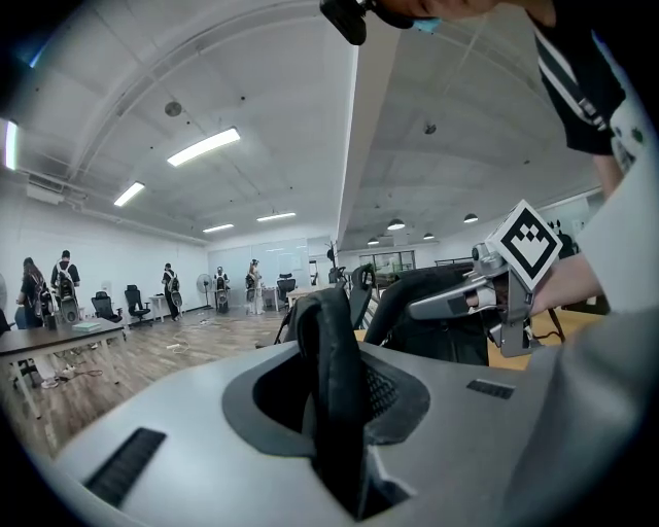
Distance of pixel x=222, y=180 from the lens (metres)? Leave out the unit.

3.391

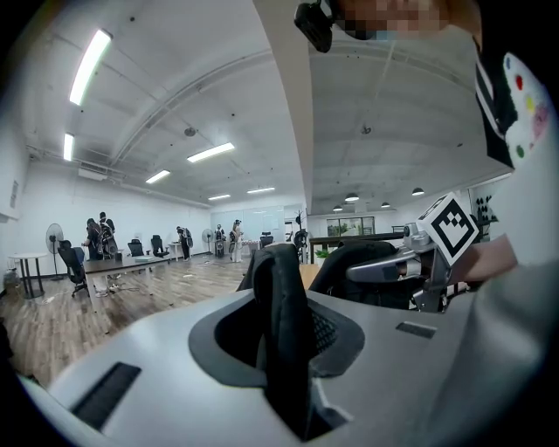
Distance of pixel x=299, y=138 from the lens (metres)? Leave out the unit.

1.374

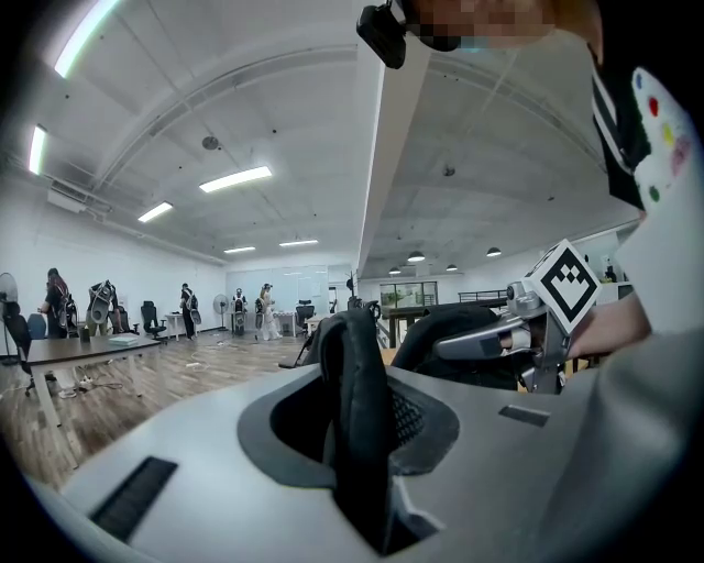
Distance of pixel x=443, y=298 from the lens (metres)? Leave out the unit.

6.276

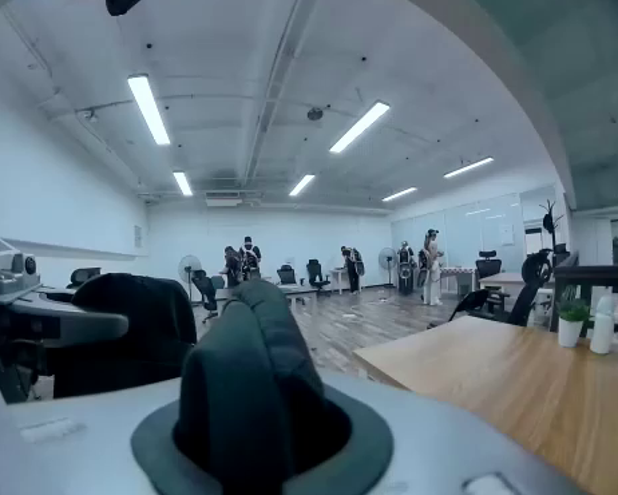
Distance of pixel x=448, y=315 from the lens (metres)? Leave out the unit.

3.529

